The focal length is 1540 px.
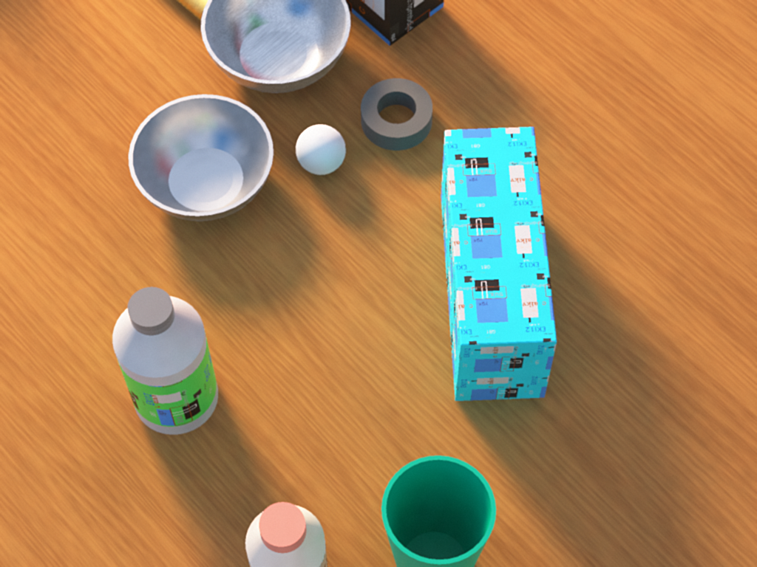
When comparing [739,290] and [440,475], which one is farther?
[739,290]

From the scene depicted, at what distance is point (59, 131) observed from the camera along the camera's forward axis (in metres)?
1.269

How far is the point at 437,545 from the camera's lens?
3.593 ft

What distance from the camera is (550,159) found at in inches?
49.36

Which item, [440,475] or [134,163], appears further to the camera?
[134,163]

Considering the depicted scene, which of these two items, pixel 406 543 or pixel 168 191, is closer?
pixel 406 543

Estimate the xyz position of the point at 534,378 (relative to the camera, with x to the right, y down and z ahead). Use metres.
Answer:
(0.113, 0.069, 1.121)

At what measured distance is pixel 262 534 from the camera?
38.80 inches

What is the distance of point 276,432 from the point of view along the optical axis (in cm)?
114.1

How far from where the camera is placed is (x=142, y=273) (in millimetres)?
1205

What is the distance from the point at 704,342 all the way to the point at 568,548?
19.9cm

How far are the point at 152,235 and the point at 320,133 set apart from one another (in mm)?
156

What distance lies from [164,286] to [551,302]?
310 millimetres

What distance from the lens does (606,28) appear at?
1316 millimetres

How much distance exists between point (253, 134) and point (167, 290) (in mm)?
145

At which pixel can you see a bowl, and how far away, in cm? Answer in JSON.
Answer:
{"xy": [201, 157], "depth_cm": 125.1}

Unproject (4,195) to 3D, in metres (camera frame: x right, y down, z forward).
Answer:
(-0.301, -0.071, 1.240)

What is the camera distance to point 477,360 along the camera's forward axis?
3.579 ft
